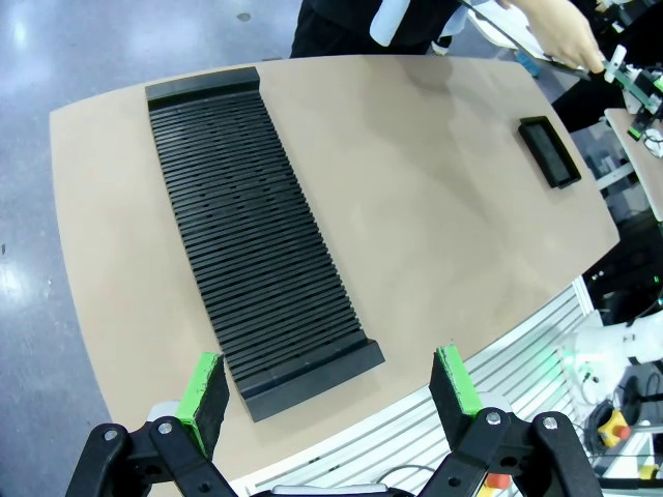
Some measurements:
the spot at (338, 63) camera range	0.665 meters
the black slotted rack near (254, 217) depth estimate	0.485 meters
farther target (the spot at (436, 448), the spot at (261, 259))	the spot at (436, 448)
